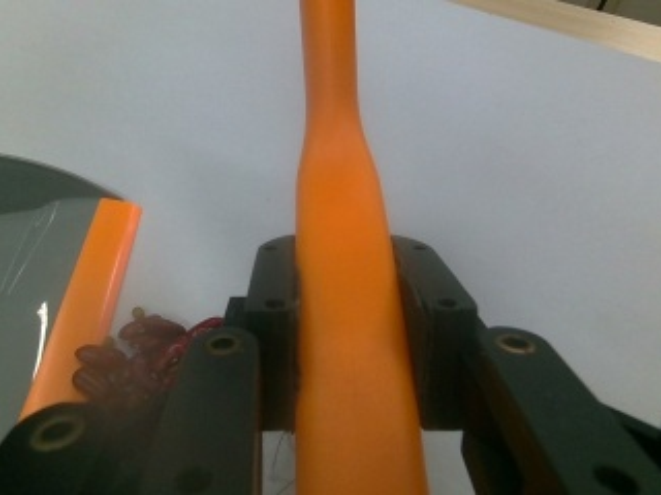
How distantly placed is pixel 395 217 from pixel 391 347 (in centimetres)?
11.8

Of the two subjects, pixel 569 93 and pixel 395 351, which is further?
pixel 569 93

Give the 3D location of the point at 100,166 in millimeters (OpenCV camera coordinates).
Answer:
(-110, -39, 206)

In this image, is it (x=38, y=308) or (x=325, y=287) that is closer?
(x=325, y=287)

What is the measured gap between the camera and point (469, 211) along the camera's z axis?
7.94 inches

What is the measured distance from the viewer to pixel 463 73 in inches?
10.56

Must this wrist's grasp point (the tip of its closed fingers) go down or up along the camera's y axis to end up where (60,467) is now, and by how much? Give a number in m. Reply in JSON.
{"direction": "down", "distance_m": 0.018}

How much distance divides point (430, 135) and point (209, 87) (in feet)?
0.41

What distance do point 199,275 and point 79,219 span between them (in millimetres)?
61

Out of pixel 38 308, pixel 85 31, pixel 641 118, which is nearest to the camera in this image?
pixel 38 308

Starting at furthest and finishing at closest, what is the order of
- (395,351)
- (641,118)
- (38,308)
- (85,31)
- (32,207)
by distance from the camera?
(85,31) → (641,118) → (32,207) → (38,308) → (395,351)

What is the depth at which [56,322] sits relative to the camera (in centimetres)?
15.4

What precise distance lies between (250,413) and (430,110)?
0.22 metres

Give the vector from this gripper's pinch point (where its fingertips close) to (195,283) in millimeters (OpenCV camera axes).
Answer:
(-54, 6, 58)

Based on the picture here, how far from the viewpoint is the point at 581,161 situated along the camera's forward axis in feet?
0.74

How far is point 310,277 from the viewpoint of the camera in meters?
0.10

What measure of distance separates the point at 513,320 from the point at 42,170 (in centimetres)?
21.5

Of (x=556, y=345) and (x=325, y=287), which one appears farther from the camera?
(x=556, y=345)

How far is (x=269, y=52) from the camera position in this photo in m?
0.27

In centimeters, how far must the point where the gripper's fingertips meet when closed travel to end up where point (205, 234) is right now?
9.1

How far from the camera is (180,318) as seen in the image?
16.1cm

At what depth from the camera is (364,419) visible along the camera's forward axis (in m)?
0.07

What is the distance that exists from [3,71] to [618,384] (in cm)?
33.9

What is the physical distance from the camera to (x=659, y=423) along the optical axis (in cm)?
14.7

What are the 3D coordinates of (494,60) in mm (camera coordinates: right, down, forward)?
(99, -113, 278)

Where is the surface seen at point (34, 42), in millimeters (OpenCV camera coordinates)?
(-187, -130, 269)

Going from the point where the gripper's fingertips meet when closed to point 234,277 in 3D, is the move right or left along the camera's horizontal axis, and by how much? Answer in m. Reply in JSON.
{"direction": "left", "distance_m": 0.039}
